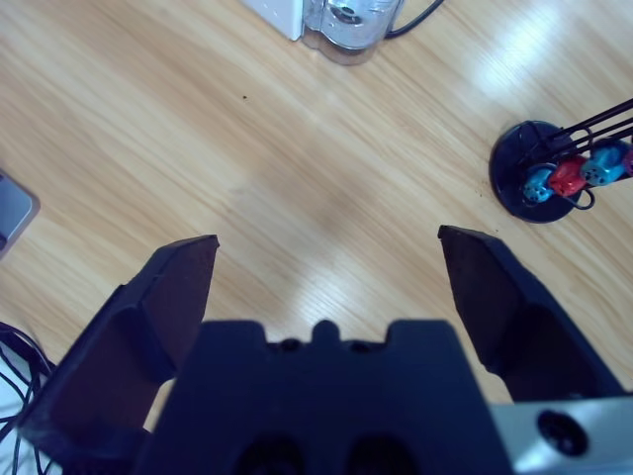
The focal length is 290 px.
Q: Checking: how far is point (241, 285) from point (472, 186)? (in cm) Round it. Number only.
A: 26
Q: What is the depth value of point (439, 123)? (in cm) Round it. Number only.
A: 31
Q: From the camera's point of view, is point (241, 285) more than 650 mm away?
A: No
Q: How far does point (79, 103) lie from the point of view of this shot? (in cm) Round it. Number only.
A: 27
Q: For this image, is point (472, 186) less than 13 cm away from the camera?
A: No
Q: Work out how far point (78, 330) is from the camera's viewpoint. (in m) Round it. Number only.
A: 0.27
